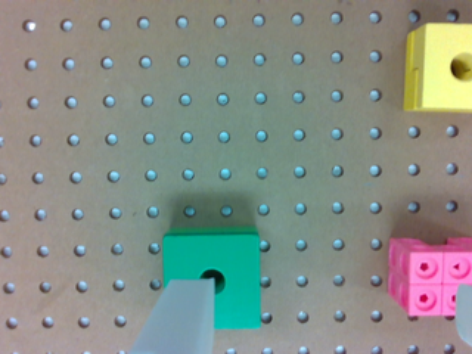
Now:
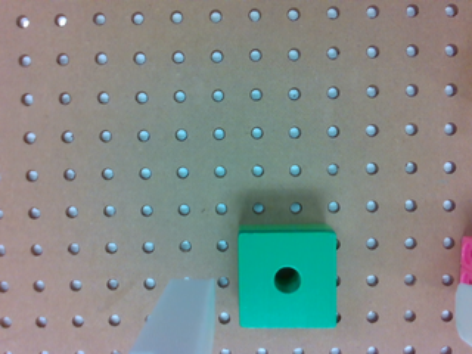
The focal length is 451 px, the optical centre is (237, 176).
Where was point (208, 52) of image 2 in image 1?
[137, 58]
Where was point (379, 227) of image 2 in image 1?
[308, 229]
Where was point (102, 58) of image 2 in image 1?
[32, 64]
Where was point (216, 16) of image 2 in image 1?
[144, 23]
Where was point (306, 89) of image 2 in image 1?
[234, 94]
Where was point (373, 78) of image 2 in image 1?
[299, 84]
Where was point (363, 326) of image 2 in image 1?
[294, 327]
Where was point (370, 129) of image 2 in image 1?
[298, 133]
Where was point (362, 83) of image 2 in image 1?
[288, 89]
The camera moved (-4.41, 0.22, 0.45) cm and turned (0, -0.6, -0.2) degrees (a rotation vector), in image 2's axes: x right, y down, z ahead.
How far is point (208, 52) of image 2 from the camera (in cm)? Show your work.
Match in image 1: (137, 58)
Lens distortion: small
Without the rotation = (137, 58) rotated by (0, 0.6, 0.2) degrees = (142, 58)
Shift in x = 142 − 208 = -66 px
Pixels from centre = 142 − 237 = -95 px
Depth = (focal length × move right − pixels from centre × move ahead) ÷ shift = (451 × (-4.41) − (-95) × 0.45) ÷ (-66) = (-1988.91 − (-42.75)) ÷ (-66) = -1946.16 ÷ (-66) = 29.5 cm
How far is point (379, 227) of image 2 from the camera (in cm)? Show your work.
Match in image 1: (308, 229)
Lens distortion: small
Without the rotation = (308, 229) rotated by (0, 0.6, 0.2) degrees = (313, 229)
Shift in x = 313 − 379 = -66 px
Pixels from centre = 313 − 237 = 76 px
Depth = (focal length × move right − pixels from centre × move ahead) ÷ shift = (451 × (-4.41) − 76 × 0.45) ÷ (-66) = (-1988.91 − 34.2) ÷ (-66) = -2023.11 ÷ (-66) = 30.7 cm
